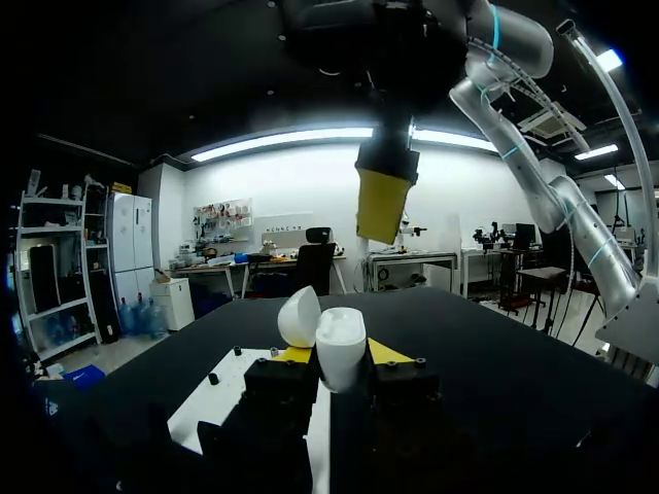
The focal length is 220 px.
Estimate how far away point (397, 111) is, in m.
0.078
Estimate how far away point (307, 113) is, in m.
2.654
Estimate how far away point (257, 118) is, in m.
2.584
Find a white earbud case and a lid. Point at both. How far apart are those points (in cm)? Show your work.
White earbud case: pixel (340, 338), depth ≈ 10.1 cm
Lid: pixel (300, 318), depth ≈ 10.7 cm
Offset across the image ≈ 2.2 cm
Depth offset = 10.7 − 10.1 = 0.6 cm
Total distance = √(offset across the image² + depth offset²) = √(2.2² + 0.6²) = 2.3 cm
